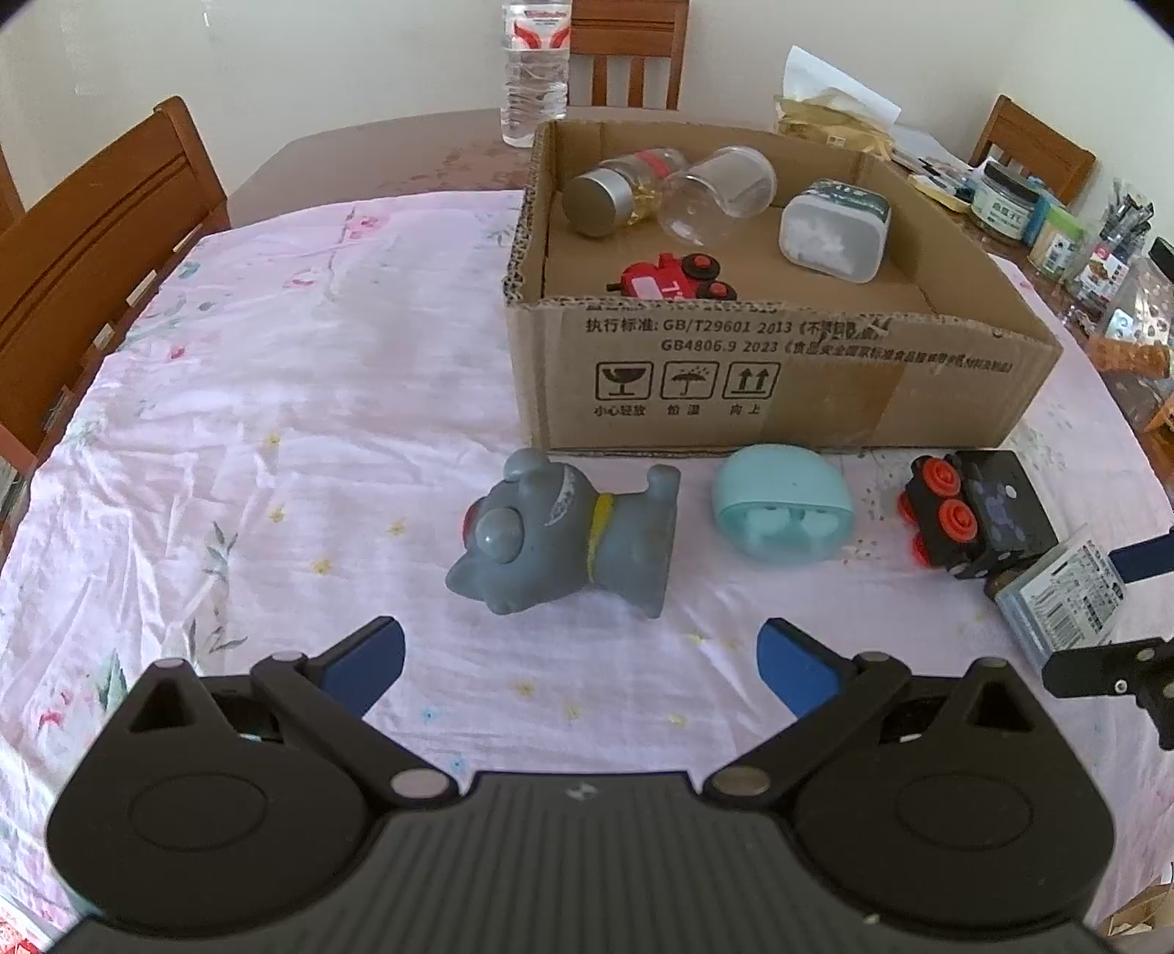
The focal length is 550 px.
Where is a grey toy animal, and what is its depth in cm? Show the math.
Position in the image: (544, 534)
Edge pixels: (554, 598), (571, 465)
Apparent size = √((571 - 554)² + (598 - 465)²) = 134 px
Real size ≈ 4.2 cm
Distance from the camera = focal length · real size / apparent size = 550 · 4.2 / 134 = 17.2 cm
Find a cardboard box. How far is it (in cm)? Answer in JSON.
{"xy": [935, 352], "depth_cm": 17.8}
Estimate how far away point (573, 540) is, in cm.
16.4
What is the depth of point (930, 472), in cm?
19.3
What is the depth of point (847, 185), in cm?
30.0
